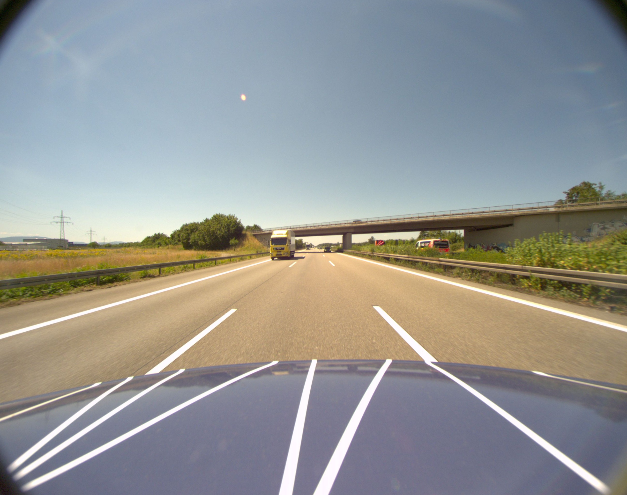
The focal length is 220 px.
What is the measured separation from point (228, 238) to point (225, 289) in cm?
6320

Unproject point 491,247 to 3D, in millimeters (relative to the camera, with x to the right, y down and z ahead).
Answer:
(29002, -396, 36156)

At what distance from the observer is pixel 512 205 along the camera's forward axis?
30.9 m

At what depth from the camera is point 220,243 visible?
6455cm

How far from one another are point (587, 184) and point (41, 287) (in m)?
66.5

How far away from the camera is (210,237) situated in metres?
62.4

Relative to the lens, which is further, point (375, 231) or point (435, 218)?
point (375, 231)

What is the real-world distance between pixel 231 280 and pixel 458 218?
36.5 meters

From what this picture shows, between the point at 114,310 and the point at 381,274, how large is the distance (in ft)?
37.5

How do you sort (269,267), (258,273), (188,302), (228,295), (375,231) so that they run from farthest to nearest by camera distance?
(375,231), (269,267), (258,273), (228,295), (188,302)

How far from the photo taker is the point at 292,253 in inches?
1295

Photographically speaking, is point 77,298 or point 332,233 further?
point 332,233

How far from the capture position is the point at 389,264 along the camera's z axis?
18.3 meters

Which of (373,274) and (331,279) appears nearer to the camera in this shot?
(331,279)

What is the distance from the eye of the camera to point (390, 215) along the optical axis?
140 ft

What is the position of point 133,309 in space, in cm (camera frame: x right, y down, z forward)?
(-529, 174, 643)

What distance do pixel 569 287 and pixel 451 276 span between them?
194 inches

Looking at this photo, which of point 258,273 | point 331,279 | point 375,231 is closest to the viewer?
point 331,279

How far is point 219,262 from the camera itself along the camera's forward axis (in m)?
25.8

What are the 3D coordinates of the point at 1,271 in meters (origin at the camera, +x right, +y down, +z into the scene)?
(-17.65, 1.21, 12.41)

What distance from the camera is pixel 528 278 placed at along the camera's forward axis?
22.1 feet

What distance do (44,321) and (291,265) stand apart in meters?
14.9

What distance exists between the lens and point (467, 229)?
40.8 meters
